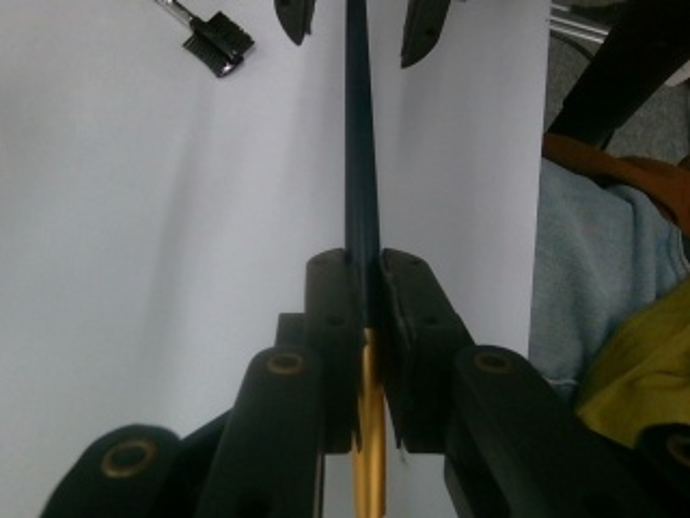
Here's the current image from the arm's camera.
Query: So how far away from us is the point at (466, 238) in this picture in cm?
Result: 21.3 cm
Query: Compute the depth of the point at (471, 273) in camera coordinates. (in cm)
Result: 20.9 cm
Query: Based on this photo, what's the distance between the point at (67, 352) and the point at (609, 266) in cm?
Result: 28.7 cm
Query: Is it the point at (93, 419) or the point at (652, 244) that's closer to the camera?
Result: The point at (93, 419)
Query: Relative to the camera, is the point at (67, 352) farther off than the point at (559, 26)? Answer yes or no.
Result: No
Query: The point at (609, 266) is how far from the camera in cm?
Result: 28.6 cm
